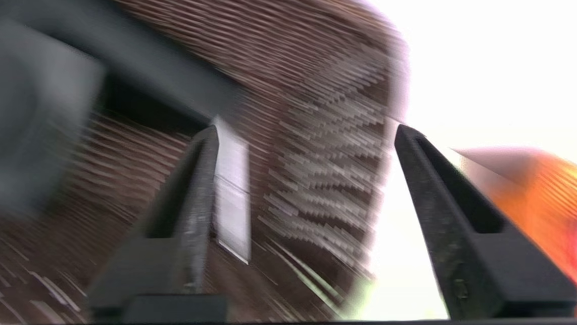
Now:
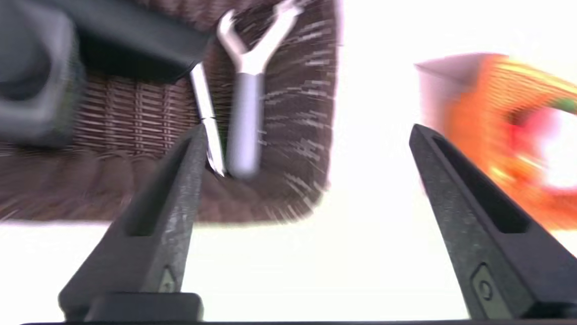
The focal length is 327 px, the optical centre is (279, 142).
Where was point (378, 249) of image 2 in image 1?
out of view
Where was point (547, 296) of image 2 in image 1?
on the gripper
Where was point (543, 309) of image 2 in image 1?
on the gripper
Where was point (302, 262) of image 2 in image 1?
out of view
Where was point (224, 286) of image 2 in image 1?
out of view
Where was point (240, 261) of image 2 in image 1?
out of view
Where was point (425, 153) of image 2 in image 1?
on the gripper
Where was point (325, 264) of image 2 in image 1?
out of view
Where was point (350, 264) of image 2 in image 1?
out of view
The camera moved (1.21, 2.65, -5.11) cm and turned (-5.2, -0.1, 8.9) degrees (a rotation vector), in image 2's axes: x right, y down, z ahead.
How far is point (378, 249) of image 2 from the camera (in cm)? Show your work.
In image 1: out of view, so can't triangulate
Depth by eye ≈ 37.6 cm
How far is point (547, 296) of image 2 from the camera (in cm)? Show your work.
In image 1: it moves with the camera, so can't triangulate
Depth by eye ≈ 6.0 cm
